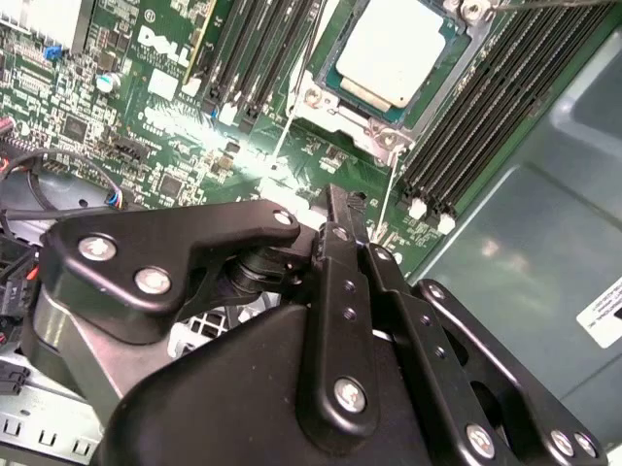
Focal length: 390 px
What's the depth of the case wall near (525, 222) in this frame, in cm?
18.8 cm.

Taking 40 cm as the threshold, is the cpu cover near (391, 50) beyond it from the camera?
No.

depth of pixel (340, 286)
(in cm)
9.3 cm.

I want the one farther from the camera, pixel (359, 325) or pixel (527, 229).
Pixel (527, 229).

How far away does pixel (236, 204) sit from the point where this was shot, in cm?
10.9 cm.

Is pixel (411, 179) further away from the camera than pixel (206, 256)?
Yes.

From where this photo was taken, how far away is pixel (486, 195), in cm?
22.5 cm.

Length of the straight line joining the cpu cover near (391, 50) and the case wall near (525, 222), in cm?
10.6 cm.

